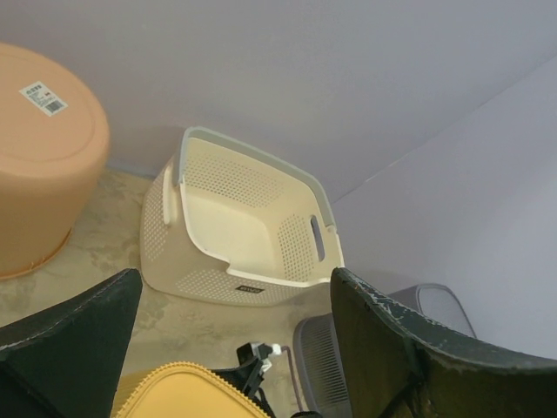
| the point at [45, 354] to the point at [419, 307] straight line (cm) | 68.8 |
| depth excess of the point at [285, 162] over the point at [411, 360] (cm) | 76.5 |
| the point at [556, 306] distance to camera (cm) | 71.6 |
| closer to viewer the point at [45, 354] vs the point at [311, 239] | point at [45, 354] |
| closest to lens, the point at [419, 307] or the point at [451, 283] | point at [419, 307] |
| the point at [411, 360]–the point at [556, 306] distance (cm) | 81.7 |
